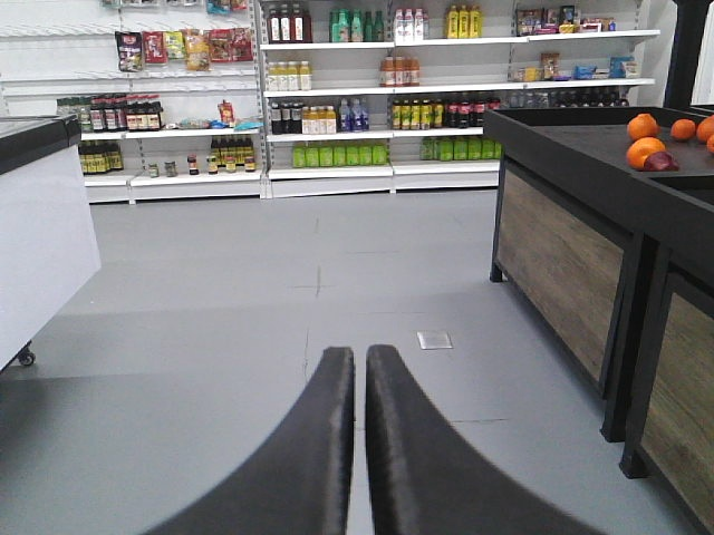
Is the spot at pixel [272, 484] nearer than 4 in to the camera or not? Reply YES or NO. YES
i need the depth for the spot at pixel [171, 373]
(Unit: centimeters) 185.8 cm
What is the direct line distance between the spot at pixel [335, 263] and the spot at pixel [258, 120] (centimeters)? 175.3 cm
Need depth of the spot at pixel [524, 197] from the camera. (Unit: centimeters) 202.3 cm
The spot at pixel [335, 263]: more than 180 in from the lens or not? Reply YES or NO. NO
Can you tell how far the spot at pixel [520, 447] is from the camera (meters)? 1.474 m
